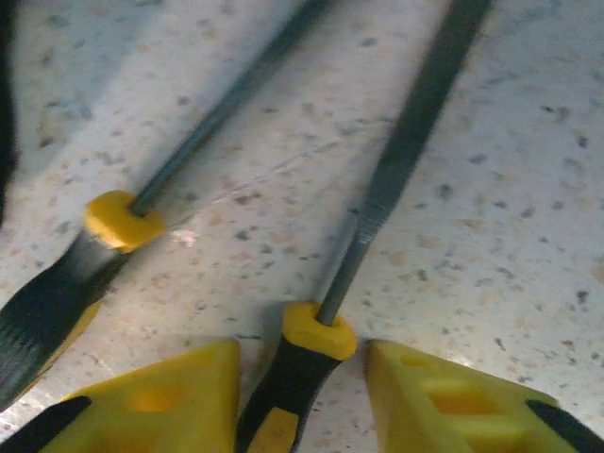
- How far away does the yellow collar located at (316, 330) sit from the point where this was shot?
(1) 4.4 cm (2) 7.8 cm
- (2)
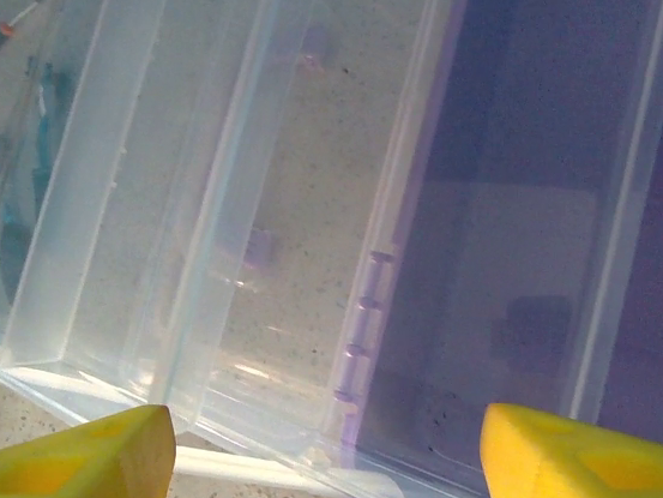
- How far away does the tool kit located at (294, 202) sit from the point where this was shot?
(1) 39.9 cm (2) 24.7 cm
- (2)
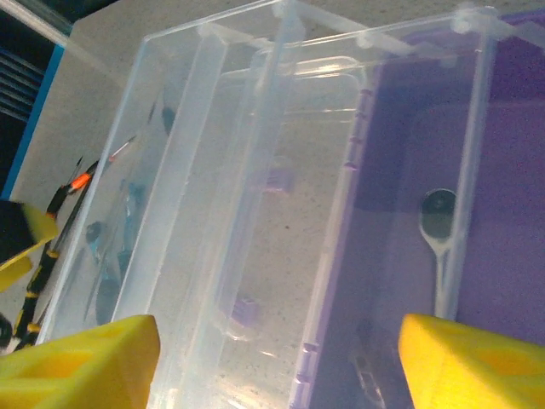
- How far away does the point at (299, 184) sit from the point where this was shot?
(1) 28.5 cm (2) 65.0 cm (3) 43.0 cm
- (1)
